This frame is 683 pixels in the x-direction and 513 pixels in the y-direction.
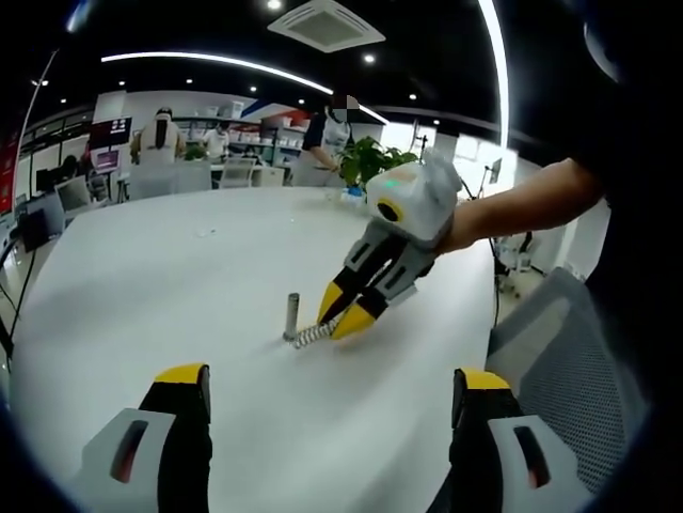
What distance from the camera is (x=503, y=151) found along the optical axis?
11.336 ft

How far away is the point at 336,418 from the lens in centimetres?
16.0

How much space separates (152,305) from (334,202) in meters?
0.92

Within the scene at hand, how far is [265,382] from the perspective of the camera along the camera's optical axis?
7.09 inches

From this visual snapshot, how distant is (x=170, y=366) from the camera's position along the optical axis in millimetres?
158

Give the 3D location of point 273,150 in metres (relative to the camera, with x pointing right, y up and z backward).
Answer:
(-1.163, 2.044, -3.573)

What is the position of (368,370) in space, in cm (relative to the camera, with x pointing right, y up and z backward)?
(3.2, -11.1, -21.6)

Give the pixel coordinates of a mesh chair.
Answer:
[565,363]

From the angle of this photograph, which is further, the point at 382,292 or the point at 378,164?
the point at 378,164

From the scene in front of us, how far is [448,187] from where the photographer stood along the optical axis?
159 mm

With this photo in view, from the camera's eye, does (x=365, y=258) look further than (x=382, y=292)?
Yes

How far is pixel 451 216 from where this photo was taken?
206 millimetres

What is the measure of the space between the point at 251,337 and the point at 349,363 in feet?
0.36

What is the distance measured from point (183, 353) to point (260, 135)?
13.945 ft

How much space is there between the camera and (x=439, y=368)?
0.23 metres

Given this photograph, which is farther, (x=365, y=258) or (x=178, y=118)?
(x=178, y=118)

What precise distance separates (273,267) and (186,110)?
4713 mm

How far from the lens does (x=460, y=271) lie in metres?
0.53

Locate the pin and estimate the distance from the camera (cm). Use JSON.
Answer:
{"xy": [289, 316], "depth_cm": 22.7}
